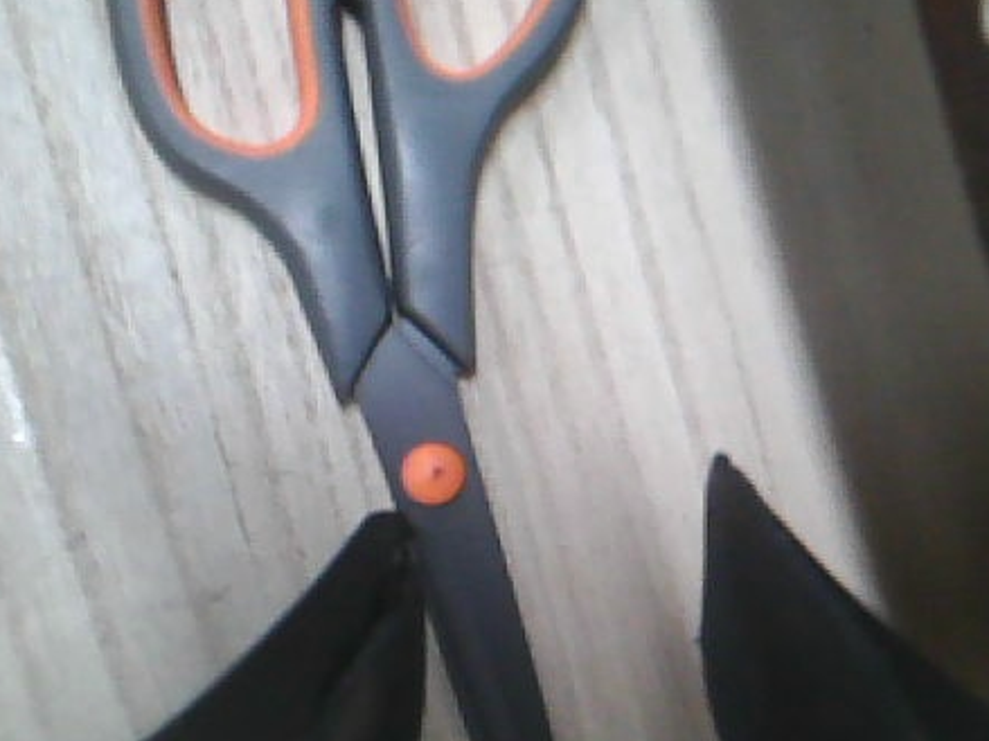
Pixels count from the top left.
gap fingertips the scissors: 0.06 m.
